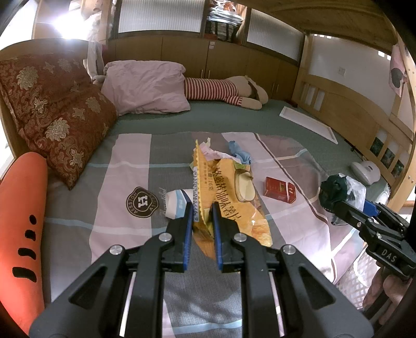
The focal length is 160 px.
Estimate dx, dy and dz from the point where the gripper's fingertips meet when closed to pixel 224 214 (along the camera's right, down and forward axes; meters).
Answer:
(0.020, 0.006, 0.002)

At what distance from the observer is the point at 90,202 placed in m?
0.305

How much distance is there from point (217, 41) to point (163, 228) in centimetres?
142.0

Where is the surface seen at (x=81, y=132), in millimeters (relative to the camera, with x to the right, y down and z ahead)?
(-345, -103, 359)

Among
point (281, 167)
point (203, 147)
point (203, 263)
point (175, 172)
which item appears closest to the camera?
point (203, 263)

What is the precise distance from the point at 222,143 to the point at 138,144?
11.85 inches

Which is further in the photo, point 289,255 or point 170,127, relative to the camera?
point 170,127

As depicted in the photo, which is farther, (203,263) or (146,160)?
(146,160)

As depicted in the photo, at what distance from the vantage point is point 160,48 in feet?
3.201

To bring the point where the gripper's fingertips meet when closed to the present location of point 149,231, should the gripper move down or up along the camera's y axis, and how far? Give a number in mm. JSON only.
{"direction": "down", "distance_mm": 89}

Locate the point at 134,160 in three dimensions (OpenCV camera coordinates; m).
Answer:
(-0.200, -0.023, 0.445)

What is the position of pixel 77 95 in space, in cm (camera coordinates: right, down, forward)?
(-41.0, -24.2, 36.8)

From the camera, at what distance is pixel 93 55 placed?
0.646 meters

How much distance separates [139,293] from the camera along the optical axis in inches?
1.58

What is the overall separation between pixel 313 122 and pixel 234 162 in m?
1.355

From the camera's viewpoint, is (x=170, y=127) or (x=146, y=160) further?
(x=170, y=127)

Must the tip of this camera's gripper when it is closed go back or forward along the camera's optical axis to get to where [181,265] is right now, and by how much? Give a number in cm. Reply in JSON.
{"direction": "back", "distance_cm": 7.0}

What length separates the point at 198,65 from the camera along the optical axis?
1.143 m

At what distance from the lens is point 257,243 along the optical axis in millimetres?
68

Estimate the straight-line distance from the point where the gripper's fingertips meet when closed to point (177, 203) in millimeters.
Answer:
180

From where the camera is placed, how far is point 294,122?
0.949 metres

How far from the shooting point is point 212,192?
5.08 inches

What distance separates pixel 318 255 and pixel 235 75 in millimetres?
1445

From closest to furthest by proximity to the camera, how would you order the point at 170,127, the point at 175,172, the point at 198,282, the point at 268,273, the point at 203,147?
the point at 268,273
the point at 198,282
the point at 203,147
the point at 175,172
the point at 170,127

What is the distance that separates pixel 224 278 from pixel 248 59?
5.132 feet

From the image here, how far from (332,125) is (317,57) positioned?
78.8cm

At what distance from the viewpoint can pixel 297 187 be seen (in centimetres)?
43.4
